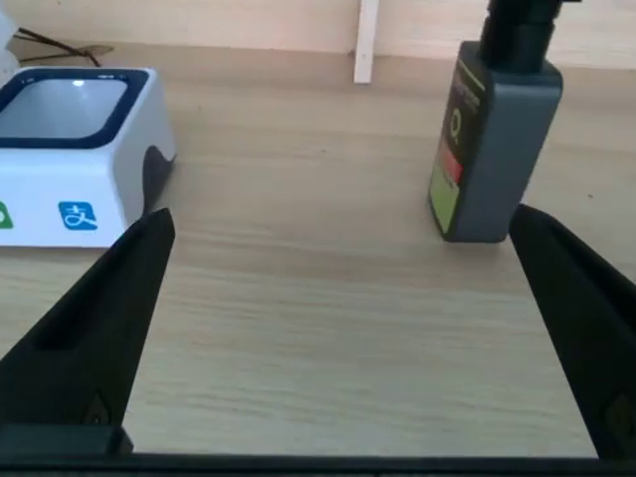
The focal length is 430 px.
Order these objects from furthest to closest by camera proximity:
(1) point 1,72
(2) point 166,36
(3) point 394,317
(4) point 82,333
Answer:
1. (2) point 166,36
2. (1) point 1,72
3. (3) point 394,317
4. (4) point 82,333

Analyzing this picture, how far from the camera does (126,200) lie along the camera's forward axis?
25.2 centimetres

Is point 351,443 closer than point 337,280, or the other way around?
point 351,443

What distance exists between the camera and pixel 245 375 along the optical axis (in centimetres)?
21.3

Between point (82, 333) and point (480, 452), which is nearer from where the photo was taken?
point (82, 333)

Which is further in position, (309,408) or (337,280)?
(337,280)

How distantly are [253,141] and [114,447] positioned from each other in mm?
353

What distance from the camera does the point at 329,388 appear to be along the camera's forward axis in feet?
0.683

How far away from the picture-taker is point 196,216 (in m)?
0.306

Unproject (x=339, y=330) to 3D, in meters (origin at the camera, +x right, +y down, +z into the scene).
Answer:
(0.012, 0.049, 0.235)

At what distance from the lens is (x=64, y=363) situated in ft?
0.239

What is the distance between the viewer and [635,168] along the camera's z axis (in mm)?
372

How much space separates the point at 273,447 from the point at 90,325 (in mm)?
129

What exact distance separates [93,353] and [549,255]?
0.322 feet

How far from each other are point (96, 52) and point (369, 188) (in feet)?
1.478

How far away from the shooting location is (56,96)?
0.286m

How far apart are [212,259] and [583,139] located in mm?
355

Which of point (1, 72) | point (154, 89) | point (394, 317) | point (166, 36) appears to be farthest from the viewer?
point (166, 36)

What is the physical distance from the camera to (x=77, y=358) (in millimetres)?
74

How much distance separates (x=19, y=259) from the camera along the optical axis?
26.8cm

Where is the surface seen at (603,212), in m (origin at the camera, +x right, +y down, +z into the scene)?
(0.209, -0.019, 0.323)

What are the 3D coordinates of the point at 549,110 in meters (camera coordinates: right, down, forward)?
(0.114, -0.063, 0.217)

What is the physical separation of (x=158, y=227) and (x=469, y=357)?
17.4 cm
